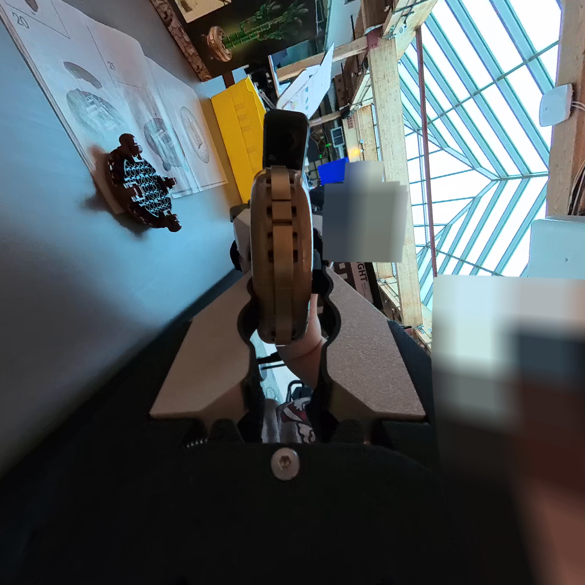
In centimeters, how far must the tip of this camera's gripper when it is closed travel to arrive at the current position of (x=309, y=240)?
4.6

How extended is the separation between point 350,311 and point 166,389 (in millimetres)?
68

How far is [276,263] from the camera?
0.344 ft

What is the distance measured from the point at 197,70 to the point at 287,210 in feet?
2.046

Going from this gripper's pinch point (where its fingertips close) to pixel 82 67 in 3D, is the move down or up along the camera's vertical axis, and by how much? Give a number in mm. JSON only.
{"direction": "up", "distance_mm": 192}

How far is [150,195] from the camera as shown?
0.835 feet

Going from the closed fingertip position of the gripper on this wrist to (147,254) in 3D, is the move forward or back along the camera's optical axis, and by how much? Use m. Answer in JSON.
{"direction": "forward", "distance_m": 0.103}

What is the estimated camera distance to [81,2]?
0.243m

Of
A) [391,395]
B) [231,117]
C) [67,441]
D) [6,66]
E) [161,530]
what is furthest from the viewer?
[231,117]

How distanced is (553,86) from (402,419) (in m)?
7.018

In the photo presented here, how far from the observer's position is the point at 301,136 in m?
0.240

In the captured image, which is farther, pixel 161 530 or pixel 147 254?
pixel 147 254

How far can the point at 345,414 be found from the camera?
0.069 m

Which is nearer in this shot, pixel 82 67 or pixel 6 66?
pixel 6 66

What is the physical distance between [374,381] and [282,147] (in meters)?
0.248

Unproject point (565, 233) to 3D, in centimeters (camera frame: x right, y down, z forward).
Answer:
(197.4, -42.9, 177.5)

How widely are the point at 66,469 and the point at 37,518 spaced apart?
1.9cm

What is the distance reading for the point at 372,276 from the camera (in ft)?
2.647

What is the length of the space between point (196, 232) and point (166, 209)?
9.6cm

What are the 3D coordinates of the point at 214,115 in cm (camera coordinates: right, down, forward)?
(-18.5, -42.0, 58.2)

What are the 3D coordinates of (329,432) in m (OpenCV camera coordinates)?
(0.041, 0.155, 0.273)

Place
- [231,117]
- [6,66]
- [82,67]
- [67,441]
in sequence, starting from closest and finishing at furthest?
[67,441]
[6,66]
[82,67]
[231,117]

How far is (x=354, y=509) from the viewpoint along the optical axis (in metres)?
0.044

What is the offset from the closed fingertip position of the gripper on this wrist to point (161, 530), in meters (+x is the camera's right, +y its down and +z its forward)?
(-0.022, 0.055, -0.111)

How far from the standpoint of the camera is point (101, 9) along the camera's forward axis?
0.880 ft

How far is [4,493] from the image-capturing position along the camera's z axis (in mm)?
111
